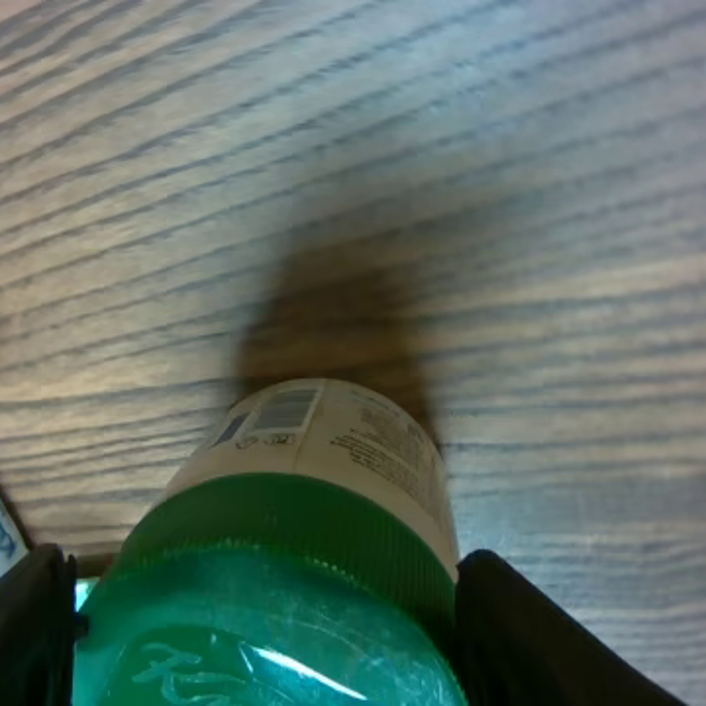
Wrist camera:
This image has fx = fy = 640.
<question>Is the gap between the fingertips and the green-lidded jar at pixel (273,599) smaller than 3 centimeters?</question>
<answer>Yes.</answer>
